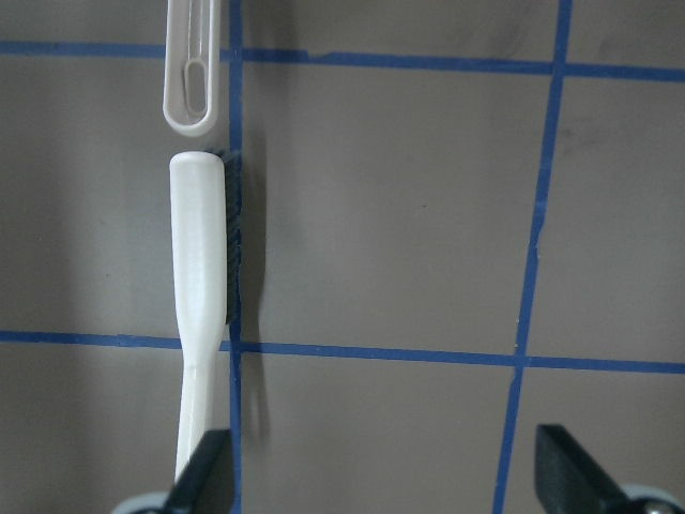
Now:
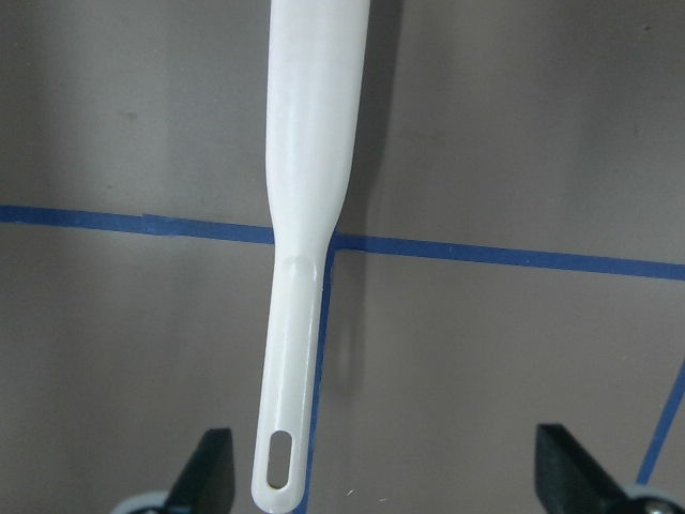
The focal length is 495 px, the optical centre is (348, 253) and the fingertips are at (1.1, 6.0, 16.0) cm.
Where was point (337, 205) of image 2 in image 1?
[219, 332]
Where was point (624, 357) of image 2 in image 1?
[458, 422]
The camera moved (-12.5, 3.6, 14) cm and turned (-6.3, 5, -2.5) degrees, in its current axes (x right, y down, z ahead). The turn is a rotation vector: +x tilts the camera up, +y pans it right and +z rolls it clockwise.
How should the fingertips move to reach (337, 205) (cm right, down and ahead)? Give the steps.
In image 1: (219, 332)
Lens distortion: small
Without the rotation = (219, 332) rotated by (6.3, -5, 2.5) degrees = (171, 272)
Parallax in x = 171 - 337 = -166 px
Pixels from centre = 171 - 348 = -177 px
Depth = (focal length * move right - pixels from centre * move ahead) / parallax = (495 * (-12.5) - (-177) * 14) / (-166) = (-6187.5 - (-2478)) / (-166) = -3709.5 / (-166) = 22.3 cm
Right of the camera = (x - centre x) * depth / focal length = (337 - 348) * 22.3 / 495 = -0.5 cm
Down from the camera = (y - centre y) * depth / focal length = (205 - 253) * 22.3 / 495 = -2.2 cm
From the fingertips = (right, down, depth) - fingertips = (-0.5, -2.2, 22.3) - (1.1, 6.0, 16.0) = (-1.6, -8.2, 6.3) cm
If I closed now, would that point be between the fingertips? no
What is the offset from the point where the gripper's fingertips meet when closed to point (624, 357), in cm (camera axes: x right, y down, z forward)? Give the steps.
In image 1: (458, 422)
Lens distortion: small
Without the rotation = (458, 422) rotated by (6.3, -5, 2.5) degrees = (405, 365)
Parallax in x = 405 - 624 = -219 px
Pixels from centre = 405 - 348 = 57 px
Depth = (focal length * move right - pixels from centre * move ahead) / parallax = (495 * (-12.5) - 57 * 14) / (-219) = (-6187.5 - 798) / (-219) = -6985.5 / (-219) = 31.9 cm
Right of the camera = (x - centre x) * depth / focal length = (624 - 348) * 31.9 / 495 = 17.8 cm
Down from the camera = (y - centre y) * depth / focal length = (357 - 253) * 31.9 / 495 = 6.7 cm
From the fingertips = (right, down, depth) - fingertips = (17.8, 6.7, 31.9) - (1.1, 6.0, 16.0) = (16.7, 0.7, 15.9) cm
If I closed now, would that point be between the fingertips? no
